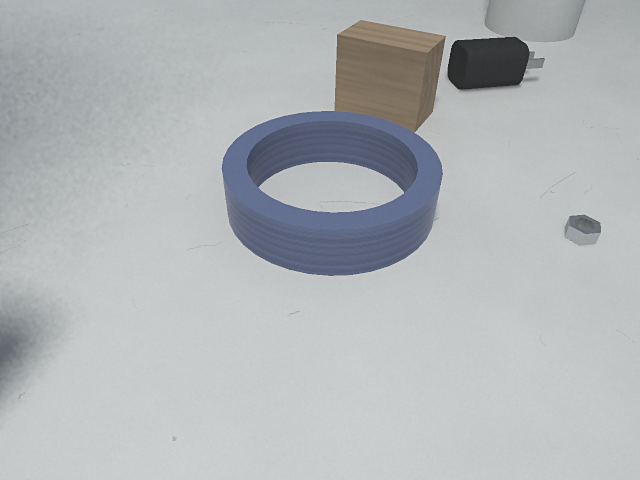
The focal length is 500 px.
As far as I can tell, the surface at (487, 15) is 44.0 centimetres from the camera.
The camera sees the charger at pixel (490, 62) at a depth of 32.6 centimetres.
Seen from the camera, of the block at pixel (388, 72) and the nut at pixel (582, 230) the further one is the block.
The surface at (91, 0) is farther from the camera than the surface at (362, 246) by 29.0 centimetres.
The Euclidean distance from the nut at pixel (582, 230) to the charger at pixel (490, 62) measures 15.6 centimetres.
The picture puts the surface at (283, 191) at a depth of 24.8 centimetres.
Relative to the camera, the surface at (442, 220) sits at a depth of 23.2 centimetres.
